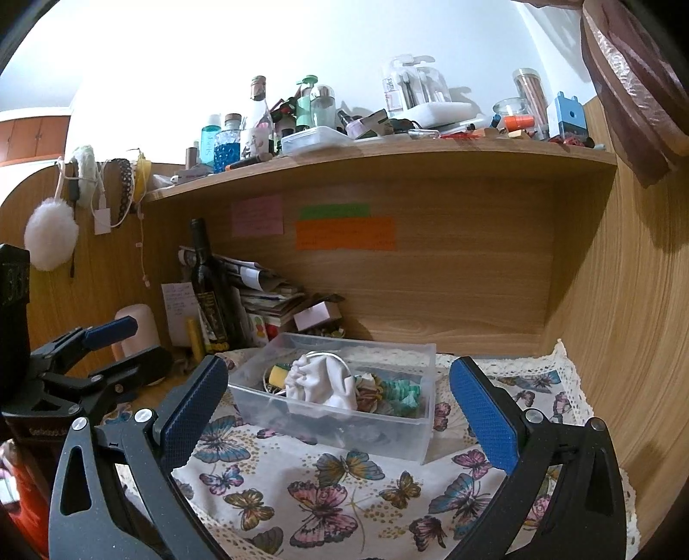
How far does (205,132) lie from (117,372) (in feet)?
1.711

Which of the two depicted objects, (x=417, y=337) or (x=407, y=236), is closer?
(x=407, y=236)

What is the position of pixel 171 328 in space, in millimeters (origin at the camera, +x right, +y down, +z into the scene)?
(-371, 96, 500)

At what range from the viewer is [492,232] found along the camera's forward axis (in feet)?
1.370

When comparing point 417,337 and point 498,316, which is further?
point 417,337

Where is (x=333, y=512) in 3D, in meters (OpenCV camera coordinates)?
(-0.005, 0.224, 0.191)

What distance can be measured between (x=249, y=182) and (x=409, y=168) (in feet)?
0.777

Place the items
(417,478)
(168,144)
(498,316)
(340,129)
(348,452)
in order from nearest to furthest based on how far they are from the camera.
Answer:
(417,478) → (348,452) → (340,129) → (498,316) → (168,144)

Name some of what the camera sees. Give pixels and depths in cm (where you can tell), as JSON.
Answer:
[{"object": "dark wine bottle", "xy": [209, 293], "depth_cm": 42.7}, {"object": "wooden wall", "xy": [625, 322]}, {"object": "white drawstring pouch", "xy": [320, 381], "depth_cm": 28.4}, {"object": "clear plastic bin", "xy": [412, 435]}, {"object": "butterfly cloth", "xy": [327, 503], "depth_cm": 20.3}]

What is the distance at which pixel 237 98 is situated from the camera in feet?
1.735

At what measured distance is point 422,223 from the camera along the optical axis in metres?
0.461

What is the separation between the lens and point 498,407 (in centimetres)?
7.0

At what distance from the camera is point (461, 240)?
44.3 cm

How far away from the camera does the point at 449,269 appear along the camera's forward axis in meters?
0.465

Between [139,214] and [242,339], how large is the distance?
0.338 meters

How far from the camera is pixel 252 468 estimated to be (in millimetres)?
248

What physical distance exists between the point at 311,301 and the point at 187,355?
31.5 centimetres

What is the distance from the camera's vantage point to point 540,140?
7.53 inches
